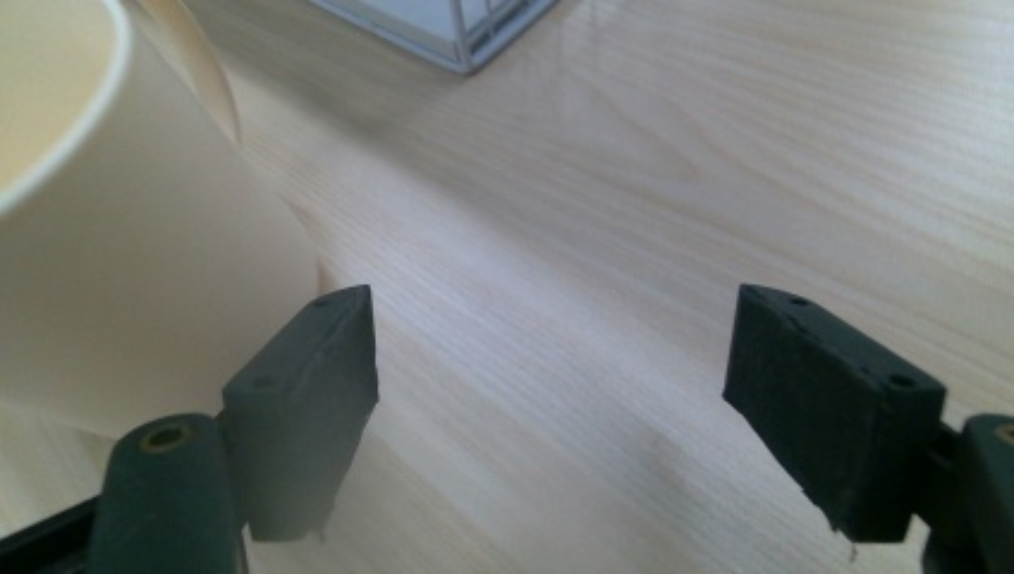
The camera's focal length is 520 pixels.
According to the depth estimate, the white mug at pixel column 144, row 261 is 4.0in from the camera.
